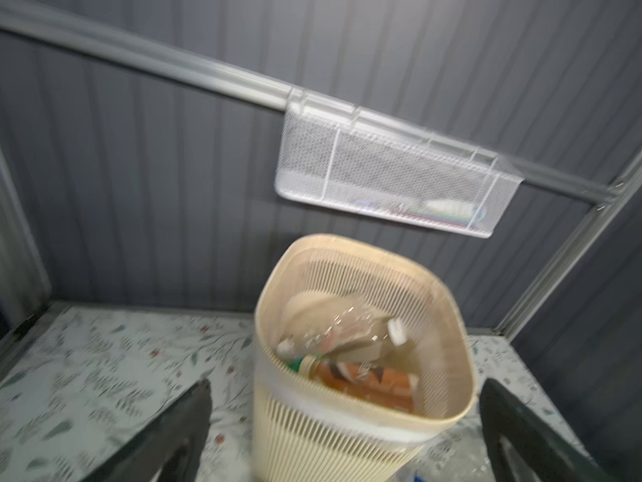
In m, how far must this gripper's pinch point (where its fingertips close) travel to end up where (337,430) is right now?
0.196

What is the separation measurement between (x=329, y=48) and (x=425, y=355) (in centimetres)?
45.2

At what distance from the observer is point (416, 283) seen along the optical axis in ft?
1.381

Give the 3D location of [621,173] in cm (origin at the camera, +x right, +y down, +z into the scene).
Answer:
(69.9, -14.6, 56.5)

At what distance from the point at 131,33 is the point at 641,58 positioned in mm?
838

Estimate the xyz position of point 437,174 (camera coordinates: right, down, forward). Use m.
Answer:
(0.180, -0.095, 0.399)

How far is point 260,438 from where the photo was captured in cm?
34.0

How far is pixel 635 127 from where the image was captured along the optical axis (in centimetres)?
51.0

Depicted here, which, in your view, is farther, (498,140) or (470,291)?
(470,291)

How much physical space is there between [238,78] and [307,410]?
418 millimetres

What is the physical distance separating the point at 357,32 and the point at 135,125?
36.5 centimetres

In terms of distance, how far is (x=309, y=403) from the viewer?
24.1 centimetres

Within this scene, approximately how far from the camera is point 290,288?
1.385 feet

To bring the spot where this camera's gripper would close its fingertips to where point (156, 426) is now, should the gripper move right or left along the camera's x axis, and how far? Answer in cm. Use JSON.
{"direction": "left", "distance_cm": 5.1}

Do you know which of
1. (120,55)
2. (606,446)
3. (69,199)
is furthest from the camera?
(606,446)

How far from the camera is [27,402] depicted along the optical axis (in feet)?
1.459

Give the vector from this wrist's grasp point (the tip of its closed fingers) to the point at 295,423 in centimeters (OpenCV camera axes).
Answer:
(-3.2, 11.9, 17.9)

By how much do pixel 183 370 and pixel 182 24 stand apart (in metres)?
0.522

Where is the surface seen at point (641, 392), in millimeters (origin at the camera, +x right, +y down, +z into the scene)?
(675, 298, 506)

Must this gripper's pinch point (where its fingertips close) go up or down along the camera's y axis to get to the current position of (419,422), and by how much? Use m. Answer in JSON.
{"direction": "down", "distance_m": 0.093}

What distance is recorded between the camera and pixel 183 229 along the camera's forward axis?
0.551 meters

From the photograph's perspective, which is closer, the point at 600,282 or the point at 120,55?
the point at 120,55

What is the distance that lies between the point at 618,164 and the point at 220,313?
960 millimetres

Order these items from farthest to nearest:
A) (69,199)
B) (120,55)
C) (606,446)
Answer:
1. (606,446)
2. (69,199)
3. (120,55)

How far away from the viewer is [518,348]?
2.602ft

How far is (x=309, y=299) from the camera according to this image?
1.552 feet
